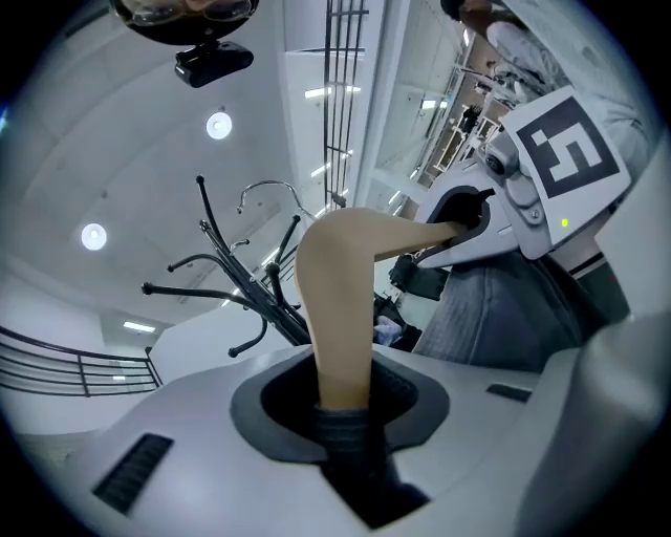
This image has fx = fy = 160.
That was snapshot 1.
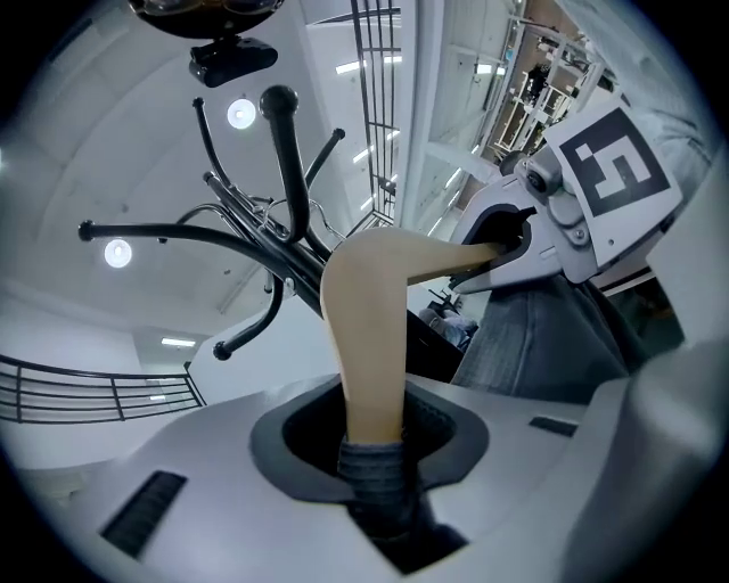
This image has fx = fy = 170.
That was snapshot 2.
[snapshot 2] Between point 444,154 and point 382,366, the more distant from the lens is point 444,154.
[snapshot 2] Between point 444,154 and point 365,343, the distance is 3.267 m.
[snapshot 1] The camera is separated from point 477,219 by 0.139 m.
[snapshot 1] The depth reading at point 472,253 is 0.117 m.
